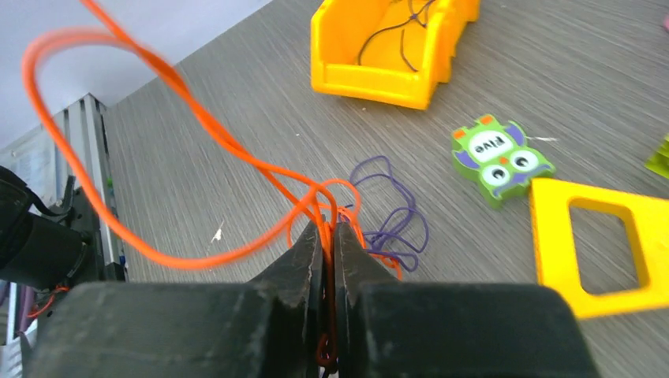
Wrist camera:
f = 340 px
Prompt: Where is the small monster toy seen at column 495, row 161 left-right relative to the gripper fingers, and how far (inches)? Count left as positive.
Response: -4.8

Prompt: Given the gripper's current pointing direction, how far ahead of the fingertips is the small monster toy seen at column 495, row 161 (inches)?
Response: 3.8

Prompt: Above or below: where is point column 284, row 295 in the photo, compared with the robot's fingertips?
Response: below

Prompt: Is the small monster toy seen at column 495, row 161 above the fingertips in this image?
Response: yes

